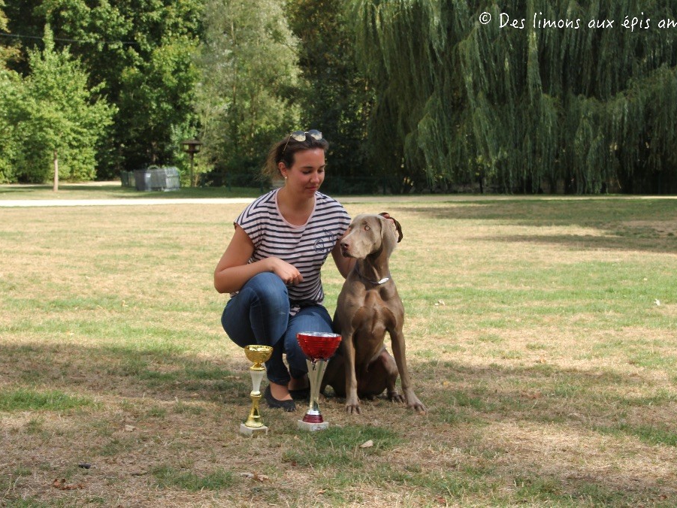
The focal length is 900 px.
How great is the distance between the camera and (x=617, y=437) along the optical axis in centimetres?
435

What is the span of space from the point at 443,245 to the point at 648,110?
15.7 meters

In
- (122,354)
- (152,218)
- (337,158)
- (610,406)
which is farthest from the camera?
(337,158)

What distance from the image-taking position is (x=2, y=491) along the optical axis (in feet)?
11.5

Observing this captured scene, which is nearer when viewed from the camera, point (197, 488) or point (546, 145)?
point (197, 488)

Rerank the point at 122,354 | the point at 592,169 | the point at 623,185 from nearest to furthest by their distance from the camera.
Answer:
1. the point at 122,354
2. the point at 592,169
3. the point at 623,185

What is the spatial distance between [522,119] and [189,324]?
2290 centimetres

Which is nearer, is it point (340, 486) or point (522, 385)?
point (340, 486)

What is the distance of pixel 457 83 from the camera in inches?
1190

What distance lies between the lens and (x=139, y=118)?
53.5 meters

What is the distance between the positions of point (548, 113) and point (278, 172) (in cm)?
2453

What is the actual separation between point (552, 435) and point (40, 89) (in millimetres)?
38086

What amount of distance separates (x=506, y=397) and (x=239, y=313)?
5.40ft

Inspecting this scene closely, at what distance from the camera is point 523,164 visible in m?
29.3

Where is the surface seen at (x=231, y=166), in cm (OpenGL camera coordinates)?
(-560, 459, -4708)

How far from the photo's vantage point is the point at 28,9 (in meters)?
60.2

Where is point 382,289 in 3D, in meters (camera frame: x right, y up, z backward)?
(0.23, -0.19, -4.75)

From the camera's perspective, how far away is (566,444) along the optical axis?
167 inches

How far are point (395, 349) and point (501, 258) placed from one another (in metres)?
8.80

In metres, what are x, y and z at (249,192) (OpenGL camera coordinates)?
(-4.31, 3.01, -43.58)

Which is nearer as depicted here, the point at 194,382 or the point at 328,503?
the point at 328,503

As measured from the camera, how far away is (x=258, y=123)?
1867 inches

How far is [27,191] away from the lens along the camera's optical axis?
1627 inches
